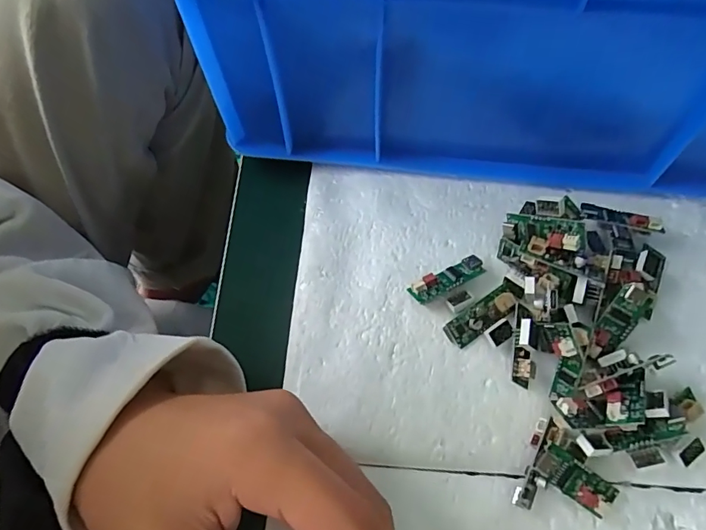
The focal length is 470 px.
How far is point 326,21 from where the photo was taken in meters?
0.20

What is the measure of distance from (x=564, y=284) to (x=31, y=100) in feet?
0.98

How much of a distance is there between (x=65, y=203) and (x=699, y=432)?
371 mm

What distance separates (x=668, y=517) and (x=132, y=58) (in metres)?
0.36

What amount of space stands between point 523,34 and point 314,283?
0.15 metres

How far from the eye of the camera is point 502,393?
21.9 cm

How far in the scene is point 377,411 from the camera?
21.8 cm

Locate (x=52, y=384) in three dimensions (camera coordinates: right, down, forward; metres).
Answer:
(-0.121, 0.048, 0.188)

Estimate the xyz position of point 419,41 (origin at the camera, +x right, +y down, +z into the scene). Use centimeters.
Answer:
(2.9, -9.9, 20.7)

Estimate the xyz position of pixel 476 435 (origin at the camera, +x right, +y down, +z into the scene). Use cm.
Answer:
(5.6, 7.7, 21.2)

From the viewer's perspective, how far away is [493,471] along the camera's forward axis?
0.21m

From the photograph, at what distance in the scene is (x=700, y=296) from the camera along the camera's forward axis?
0.24m

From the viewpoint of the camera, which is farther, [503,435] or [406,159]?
[406,159]

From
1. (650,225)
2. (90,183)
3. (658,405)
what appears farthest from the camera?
(90,183)

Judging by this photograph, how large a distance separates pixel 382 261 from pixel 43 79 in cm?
21.1

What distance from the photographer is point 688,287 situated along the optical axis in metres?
0.24

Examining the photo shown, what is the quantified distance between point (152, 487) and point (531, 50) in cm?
22.9

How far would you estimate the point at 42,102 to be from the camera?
10.44 inches

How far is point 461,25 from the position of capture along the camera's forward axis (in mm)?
193

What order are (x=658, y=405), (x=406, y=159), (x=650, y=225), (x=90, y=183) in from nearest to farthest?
(x=658, y=405), (x=650, y=225), (x=406, y=159), (x=90, y=183)

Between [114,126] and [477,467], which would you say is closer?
[477,467]

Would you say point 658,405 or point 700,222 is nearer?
point 658,405

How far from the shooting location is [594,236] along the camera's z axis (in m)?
0.23
